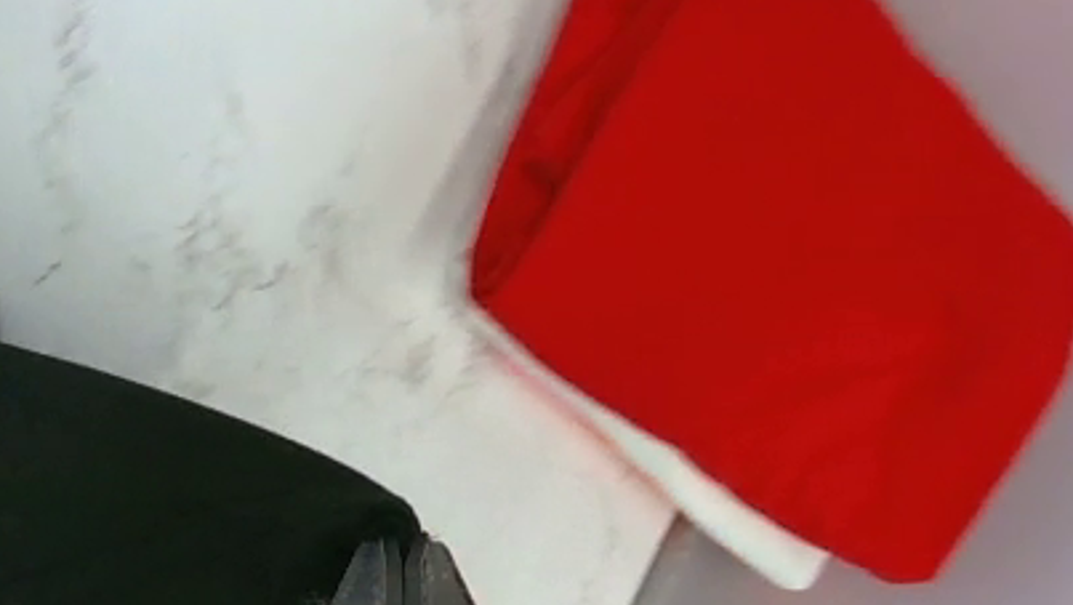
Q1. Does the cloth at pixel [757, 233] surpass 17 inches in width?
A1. Nope

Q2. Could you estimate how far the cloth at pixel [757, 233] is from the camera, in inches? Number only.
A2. 15.8

